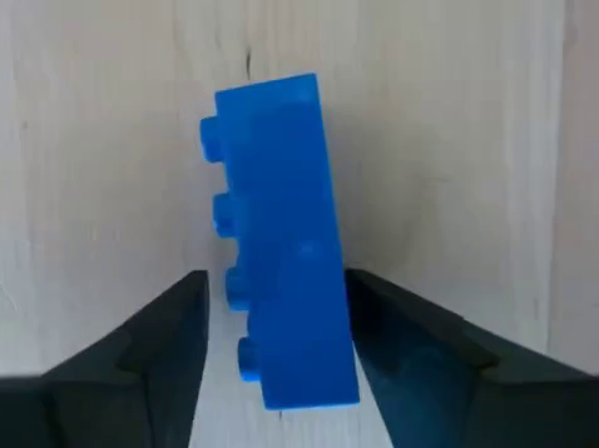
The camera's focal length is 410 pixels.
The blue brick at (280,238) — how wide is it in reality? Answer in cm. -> 1.9 centimeters.
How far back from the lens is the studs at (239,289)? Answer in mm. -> 77 millimeters.
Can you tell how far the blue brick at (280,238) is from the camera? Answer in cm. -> 7.5 centimeters.
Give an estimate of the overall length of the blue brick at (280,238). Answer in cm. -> 6.1 centimeters.
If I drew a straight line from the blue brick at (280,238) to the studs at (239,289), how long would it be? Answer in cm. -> 1.2 centimeters.
